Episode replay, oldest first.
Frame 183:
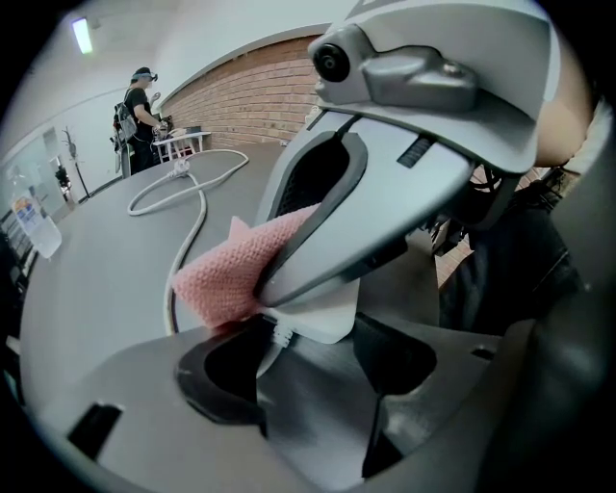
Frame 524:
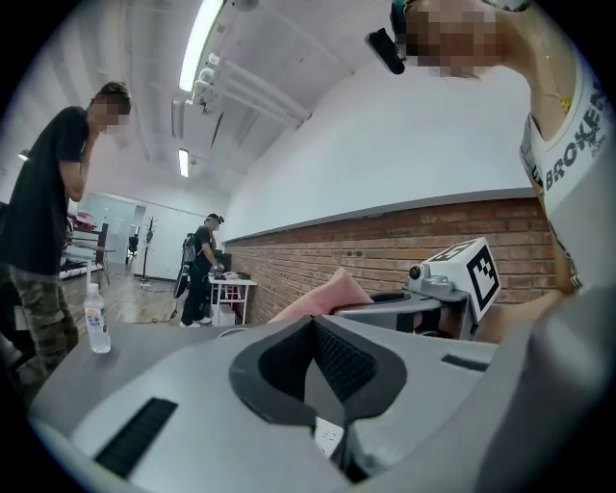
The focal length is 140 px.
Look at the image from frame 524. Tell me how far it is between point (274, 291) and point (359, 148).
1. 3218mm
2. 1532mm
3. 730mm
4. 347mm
2
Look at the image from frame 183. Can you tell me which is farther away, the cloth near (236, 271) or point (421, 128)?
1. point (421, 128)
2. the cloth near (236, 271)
2
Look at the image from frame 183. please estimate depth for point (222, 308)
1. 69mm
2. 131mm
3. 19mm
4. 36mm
1
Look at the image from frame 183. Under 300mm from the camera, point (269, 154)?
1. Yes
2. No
2
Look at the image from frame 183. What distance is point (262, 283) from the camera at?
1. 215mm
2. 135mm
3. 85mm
3
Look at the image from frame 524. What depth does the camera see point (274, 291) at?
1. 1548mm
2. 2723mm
1
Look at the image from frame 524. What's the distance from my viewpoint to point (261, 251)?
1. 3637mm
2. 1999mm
2
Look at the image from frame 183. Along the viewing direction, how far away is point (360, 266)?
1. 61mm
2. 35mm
1
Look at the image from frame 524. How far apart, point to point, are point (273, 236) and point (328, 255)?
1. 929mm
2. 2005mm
1
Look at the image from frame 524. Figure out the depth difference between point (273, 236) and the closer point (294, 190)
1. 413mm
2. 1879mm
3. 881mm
1
